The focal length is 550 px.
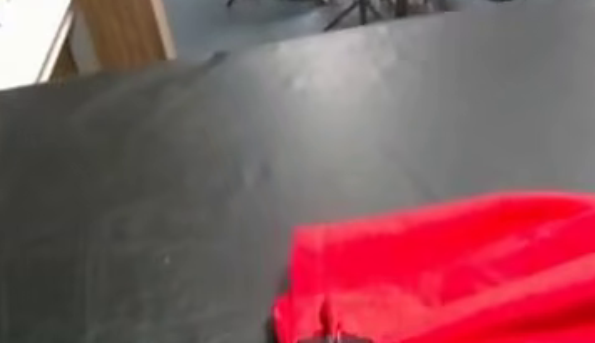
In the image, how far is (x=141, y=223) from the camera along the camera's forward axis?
13.62 inches

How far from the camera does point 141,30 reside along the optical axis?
99.1 cm

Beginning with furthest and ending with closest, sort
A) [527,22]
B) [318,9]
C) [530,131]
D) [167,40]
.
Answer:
[318,9], [167,40], [527,22], [530,131]

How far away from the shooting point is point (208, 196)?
0.362 metres

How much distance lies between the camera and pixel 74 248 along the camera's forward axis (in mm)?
332

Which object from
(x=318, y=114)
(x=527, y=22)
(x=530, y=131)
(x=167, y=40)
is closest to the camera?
(x=530, y=131)

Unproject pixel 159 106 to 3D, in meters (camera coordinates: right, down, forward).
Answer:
(-0.117, -0.055, 0.477)

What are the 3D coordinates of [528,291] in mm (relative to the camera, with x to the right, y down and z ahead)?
(98, 51, 226)

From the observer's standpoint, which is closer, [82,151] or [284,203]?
[284,203]

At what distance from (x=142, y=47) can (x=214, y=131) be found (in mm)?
646

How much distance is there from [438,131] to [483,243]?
0.140 meters

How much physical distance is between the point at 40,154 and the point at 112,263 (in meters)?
0.161

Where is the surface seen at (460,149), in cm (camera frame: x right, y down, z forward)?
(11.3, -1.5, 37.9)

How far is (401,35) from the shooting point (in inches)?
21.54

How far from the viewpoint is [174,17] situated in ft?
10.409

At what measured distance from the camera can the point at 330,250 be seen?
0.919 feet

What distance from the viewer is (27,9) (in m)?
0.779

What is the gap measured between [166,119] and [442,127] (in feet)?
0.720

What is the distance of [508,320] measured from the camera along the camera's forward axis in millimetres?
241

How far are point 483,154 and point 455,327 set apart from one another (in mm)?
160

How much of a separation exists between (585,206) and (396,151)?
0.447 ft

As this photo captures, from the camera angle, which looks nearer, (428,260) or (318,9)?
(428,260)

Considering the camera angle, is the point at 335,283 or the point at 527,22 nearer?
the point at 335,283
